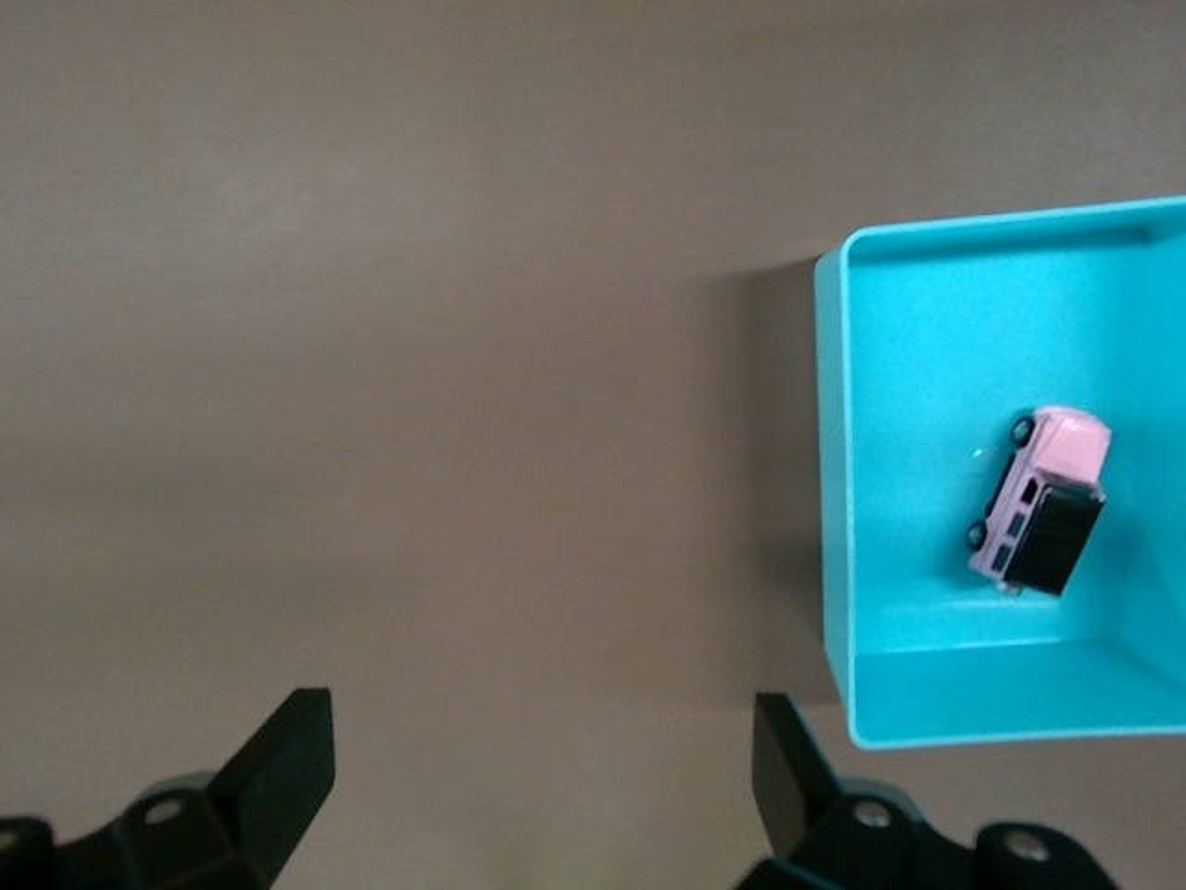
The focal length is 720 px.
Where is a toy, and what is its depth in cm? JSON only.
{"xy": [1034, 527], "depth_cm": 44.8}
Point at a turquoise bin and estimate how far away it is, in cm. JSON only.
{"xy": [957, 325], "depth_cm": 45.4}
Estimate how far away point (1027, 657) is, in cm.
48.9
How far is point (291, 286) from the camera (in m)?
0.492
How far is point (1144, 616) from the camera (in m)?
0.479
